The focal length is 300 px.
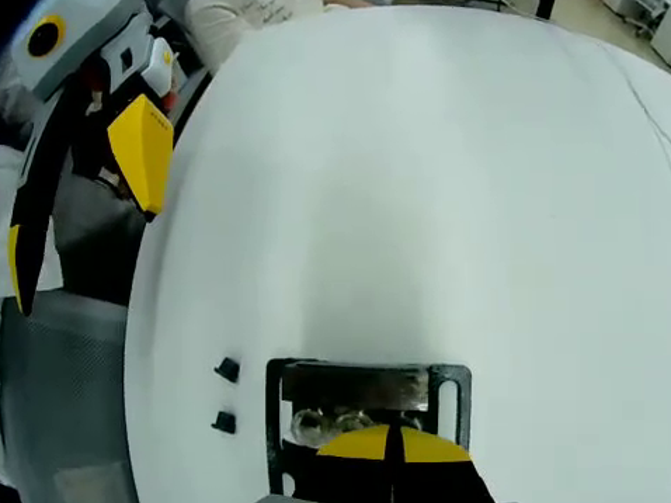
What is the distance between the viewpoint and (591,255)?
0.16 meters

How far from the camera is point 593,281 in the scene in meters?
0.16

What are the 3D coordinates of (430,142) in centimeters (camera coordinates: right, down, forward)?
(7.5, -9.3, 22.9)

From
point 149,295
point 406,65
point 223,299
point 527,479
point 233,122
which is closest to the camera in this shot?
point 527,479

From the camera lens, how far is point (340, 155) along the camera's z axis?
0.799ft

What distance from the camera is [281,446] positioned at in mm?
170

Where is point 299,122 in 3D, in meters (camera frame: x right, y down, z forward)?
(-0.038, -0.125, 0.271)

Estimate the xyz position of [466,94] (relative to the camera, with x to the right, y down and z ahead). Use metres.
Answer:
(0.119, -0.158, 0.243)

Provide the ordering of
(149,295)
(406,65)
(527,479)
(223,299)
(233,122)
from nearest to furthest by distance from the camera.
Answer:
(527,479), (223,299), (149,295), (406,65), (233,122)

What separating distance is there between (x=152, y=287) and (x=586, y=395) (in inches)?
14.70

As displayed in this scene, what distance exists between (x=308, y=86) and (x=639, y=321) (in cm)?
38.6

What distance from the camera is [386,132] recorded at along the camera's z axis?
0.795ft

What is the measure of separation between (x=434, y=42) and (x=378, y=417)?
38.7 centimetres

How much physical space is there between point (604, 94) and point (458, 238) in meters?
0.30

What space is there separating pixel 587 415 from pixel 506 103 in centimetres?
28.2

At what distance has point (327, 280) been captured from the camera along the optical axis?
20.6 cm

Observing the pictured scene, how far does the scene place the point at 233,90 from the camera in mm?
328

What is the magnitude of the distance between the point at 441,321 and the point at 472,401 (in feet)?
0.19

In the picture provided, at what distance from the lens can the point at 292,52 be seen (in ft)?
1.09

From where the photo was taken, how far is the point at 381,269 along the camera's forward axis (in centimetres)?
20.0

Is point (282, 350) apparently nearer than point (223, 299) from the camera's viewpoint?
Yes

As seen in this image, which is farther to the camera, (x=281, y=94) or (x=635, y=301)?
(x=281, y=94)

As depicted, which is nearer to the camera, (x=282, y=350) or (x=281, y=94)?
(x=282, y=350)
